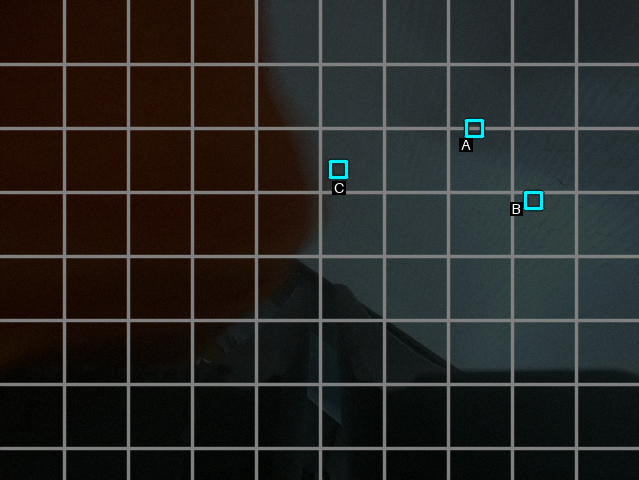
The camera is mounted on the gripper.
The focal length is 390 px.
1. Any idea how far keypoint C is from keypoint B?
4.7 inches.
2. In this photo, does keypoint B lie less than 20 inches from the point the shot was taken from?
Yes.
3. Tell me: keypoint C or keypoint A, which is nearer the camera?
Keypoint A.
